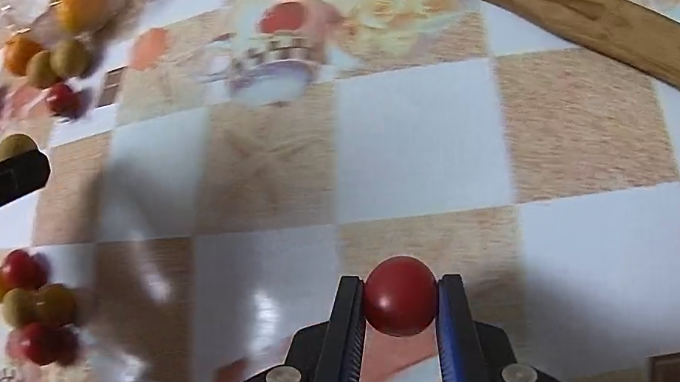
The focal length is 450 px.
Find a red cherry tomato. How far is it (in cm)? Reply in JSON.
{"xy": [400, 293], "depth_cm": 10.4}
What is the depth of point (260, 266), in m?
0.17
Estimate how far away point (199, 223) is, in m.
0.18
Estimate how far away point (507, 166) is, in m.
0.16
